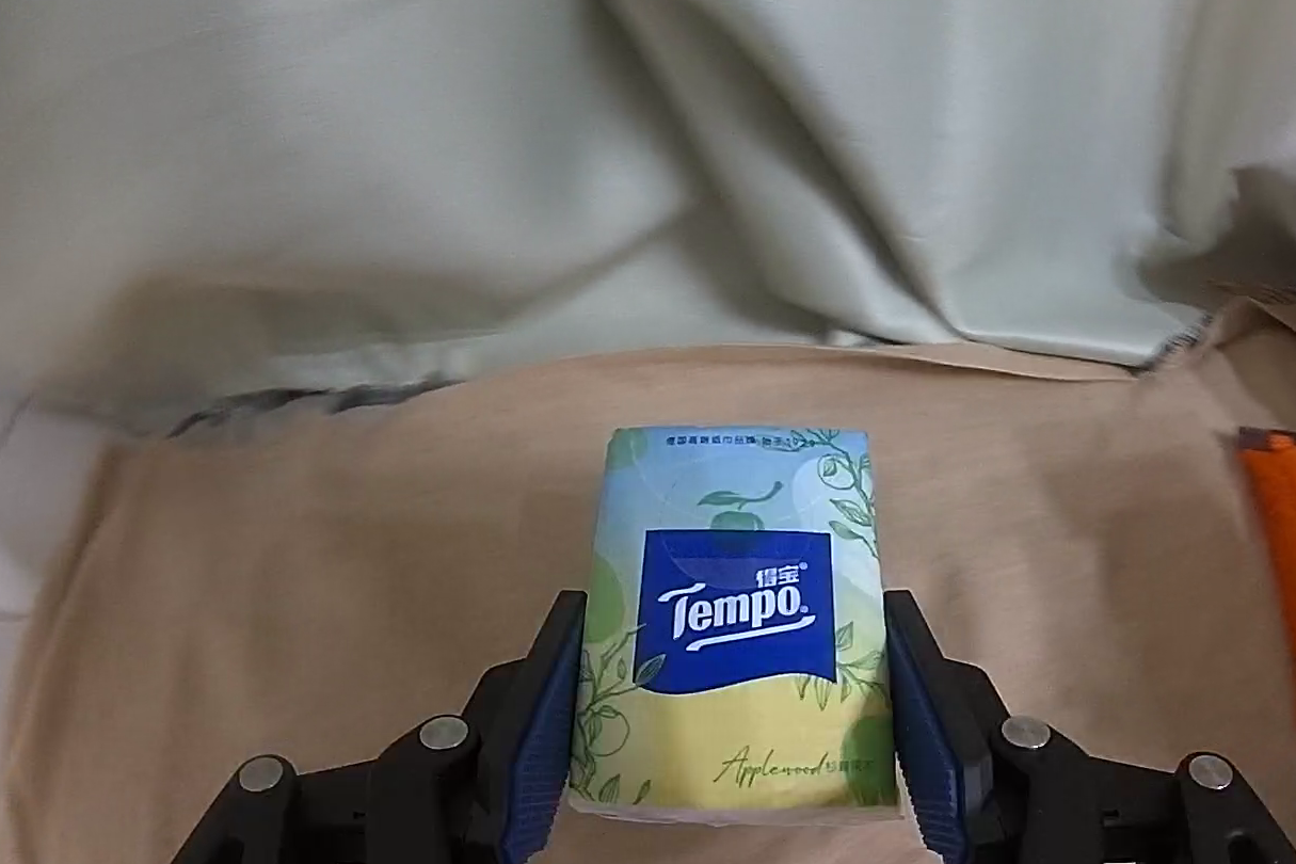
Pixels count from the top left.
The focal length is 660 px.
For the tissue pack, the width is 2 inches.
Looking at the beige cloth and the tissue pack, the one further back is the beige cloth.
